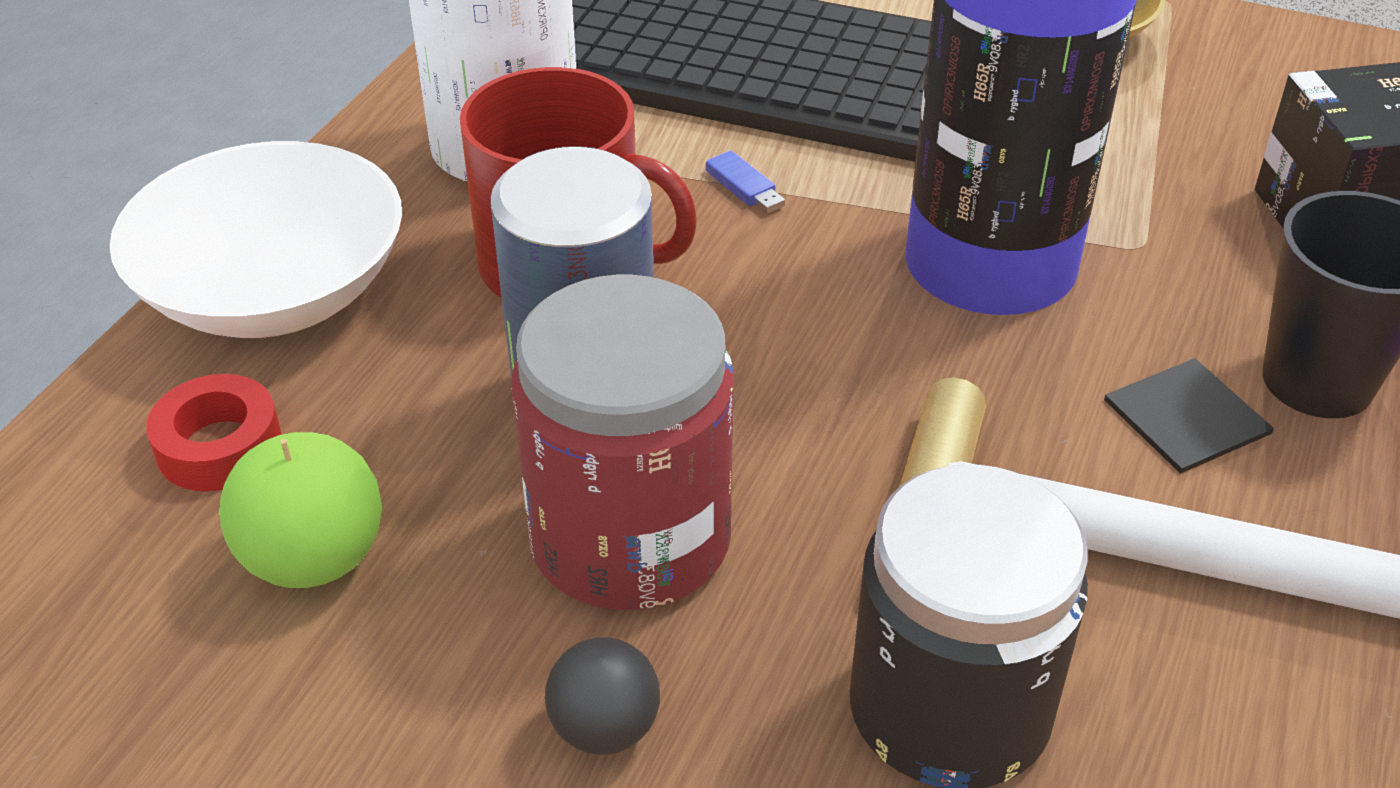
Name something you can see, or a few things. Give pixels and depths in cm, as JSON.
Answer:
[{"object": "tile", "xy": [1188, 415], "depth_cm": 71.3}, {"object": "jar", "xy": [967, 625], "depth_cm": 51.0}]

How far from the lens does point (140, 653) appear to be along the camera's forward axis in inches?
24.46

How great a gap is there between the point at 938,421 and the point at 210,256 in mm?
379

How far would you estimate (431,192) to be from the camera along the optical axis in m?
0.844

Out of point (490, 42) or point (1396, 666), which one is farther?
point (490, 42)

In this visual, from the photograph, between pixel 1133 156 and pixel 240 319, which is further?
pixel 1133 156

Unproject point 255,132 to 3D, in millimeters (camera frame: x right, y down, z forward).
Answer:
(-640, -377, 2251)

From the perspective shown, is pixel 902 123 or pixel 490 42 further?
pixel 902 123

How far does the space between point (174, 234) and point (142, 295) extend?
0.078 metres

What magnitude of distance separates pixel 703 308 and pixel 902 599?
0.468 feet

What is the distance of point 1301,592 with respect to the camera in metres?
0.630

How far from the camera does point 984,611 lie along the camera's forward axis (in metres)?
0.508

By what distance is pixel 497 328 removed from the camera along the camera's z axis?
763 mm

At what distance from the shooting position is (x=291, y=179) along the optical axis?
80.8 cm

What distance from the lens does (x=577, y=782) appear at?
57.8 cm

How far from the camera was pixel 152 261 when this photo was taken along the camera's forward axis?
76.6 cm

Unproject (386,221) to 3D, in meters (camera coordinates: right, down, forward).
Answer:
(-0.156, -0.086, 0.776)

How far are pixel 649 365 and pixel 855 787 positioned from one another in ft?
0.568
